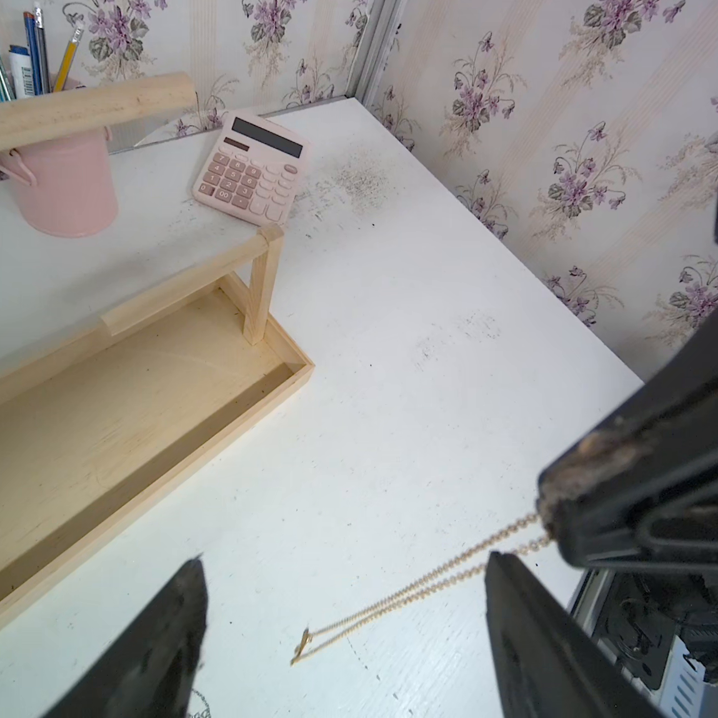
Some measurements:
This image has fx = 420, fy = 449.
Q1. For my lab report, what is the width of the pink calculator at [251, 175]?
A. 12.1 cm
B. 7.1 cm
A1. A. 12.1 cm

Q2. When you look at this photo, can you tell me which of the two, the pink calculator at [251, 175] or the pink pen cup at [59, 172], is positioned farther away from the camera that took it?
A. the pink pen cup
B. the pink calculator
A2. B. the pink calculator

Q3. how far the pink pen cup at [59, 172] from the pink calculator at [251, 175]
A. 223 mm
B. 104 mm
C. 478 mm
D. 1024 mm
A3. A. 223 mm

